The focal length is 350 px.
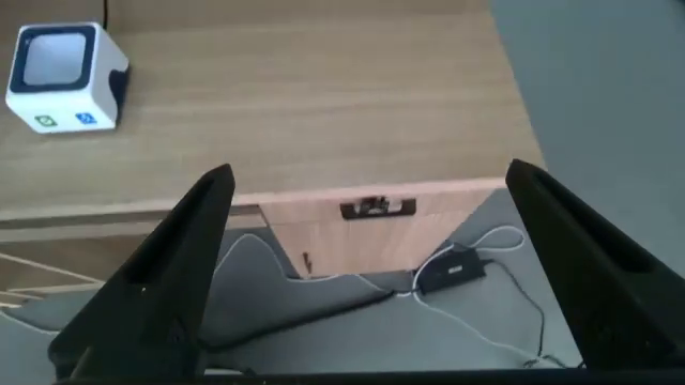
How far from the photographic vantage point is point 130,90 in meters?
0.448

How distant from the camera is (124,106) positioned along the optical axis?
44.3cm

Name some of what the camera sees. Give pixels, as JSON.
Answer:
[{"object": "drawer lock", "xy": [368, 205]}]

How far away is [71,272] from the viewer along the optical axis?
2.693ft

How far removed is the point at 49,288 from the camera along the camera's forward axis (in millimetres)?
917

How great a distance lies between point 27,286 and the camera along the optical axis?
88.8cm

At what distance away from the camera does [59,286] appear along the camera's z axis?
90.6 centimetres
